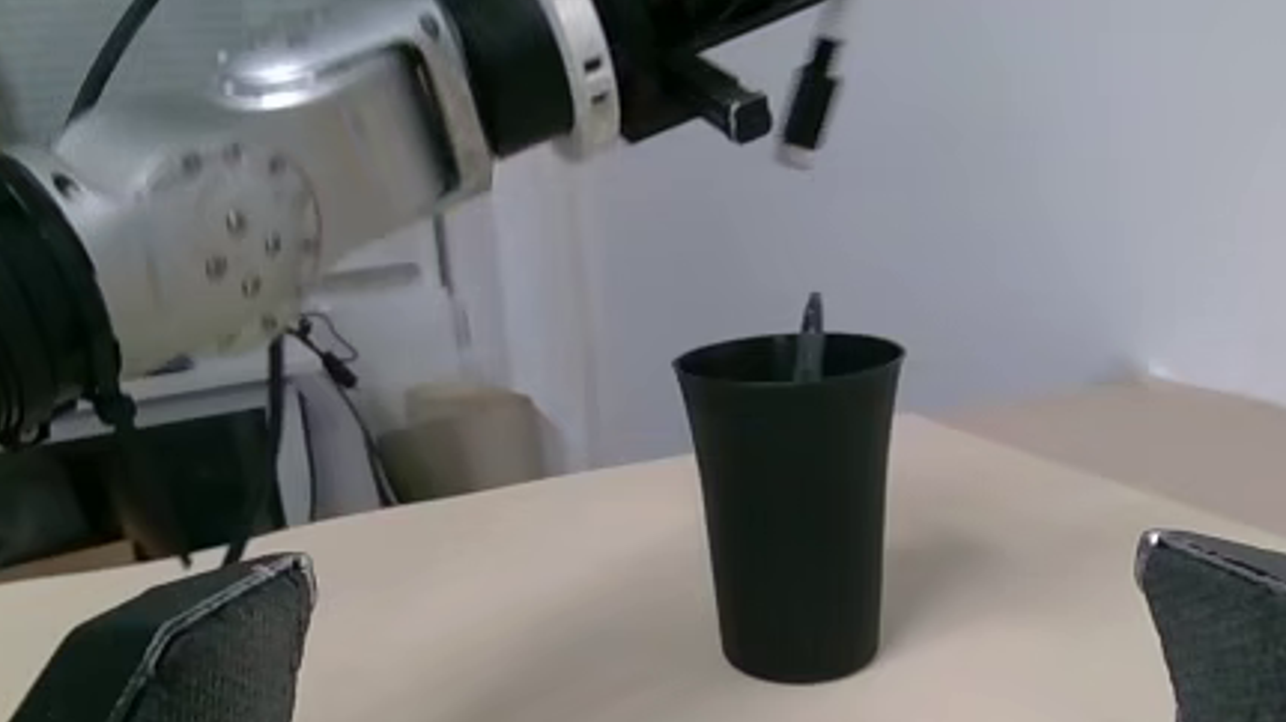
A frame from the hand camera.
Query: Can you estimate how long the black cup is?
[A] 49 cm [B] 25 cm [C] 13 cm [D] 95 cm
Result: C
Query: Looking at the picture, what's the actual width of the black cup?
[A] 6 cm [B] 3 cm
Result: A
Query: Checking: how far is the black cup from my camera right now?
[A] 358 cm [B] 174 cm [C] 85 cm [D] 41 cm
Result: D
